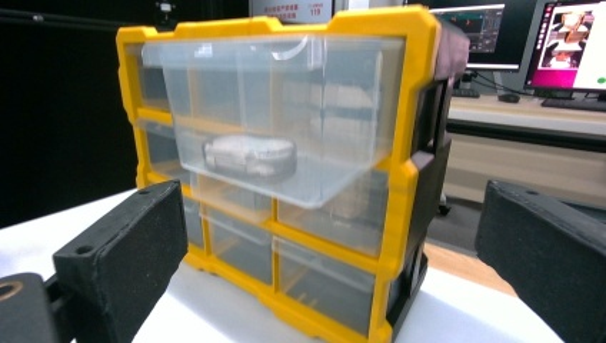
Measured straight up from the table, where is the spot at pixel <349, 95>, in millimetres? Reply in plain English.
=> The spot at pixel <349, 95> is 256mm above the table.
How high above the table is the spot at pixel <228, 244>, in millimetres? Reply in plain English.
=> Relative to the table, the height of the spot at pixel <228, 244> is 56mm.
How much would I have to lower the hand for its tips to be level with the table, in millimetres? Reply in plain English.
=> The tool tip's height over the table is 230mm.
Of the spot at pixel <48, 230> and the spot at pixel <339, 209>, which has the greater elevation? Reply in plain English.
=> Of the spot at pixel <48, 230> and the spot at pixel <339, 209>, the spot at pixel <339, 209> is higher.
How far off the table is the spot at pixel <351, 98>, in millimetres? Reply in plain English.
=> Measured up from the table, the spot at pixel <351, 98> is at 254mm.
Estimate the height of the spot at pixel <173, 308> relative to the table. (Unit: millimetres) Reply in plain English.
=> Relative to the table, the height of the spot at pixel <173, 308> is 0mm.
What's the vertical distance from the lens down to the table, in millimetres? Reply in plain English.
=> The camera is 271mm above the table.
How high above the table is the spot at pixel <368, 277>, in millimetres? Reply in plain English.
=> Relative to the table, the height of the spot at pixel <368, 277> is 100mm.
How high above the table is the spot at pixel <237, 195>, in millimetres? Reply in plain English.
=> The spot at pixel <237, 195> is 136mm above the table.
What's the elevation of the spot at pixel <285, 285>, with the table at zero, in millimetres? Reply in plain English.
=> Relative to the table, the height of the spot at pixel <285, 285> is 40mm.
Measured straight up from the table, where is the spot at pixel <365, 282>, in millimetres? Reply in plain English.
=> The spot at pixel <365, 282> is 96mm above the table.
